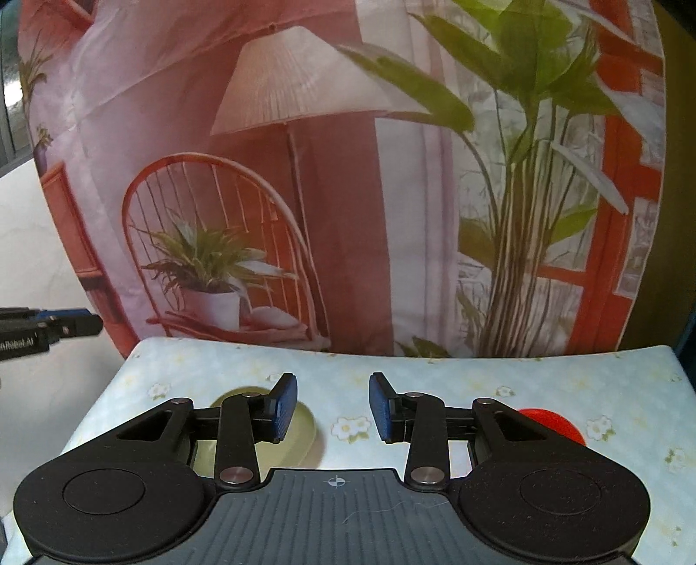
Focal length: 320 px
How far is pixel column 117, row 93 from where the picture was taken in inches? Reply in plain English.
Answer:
Its depth is about 14.7 inches.
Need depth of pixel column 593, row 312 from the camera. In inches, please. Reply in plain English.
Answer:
About 14.3 inches from the camera.
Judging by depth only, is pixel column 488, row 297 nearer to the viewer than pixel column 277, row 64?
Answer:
no
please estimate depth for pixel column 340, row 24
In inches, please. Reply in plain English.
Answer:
About 10.4 inches.
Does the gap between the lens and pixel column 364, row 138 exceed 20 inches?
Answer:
no
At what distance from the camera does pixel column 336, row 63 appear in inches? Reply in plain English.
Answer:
It's roughly 11.7 inches from the lens.
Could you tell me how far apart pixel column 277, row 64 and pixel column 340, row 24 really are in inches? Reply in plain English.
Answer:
Somewhere around 3.6 inches.
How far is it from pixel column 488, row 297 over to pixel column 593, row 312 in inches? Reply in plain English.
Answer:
The distance is about 6.9 inches.
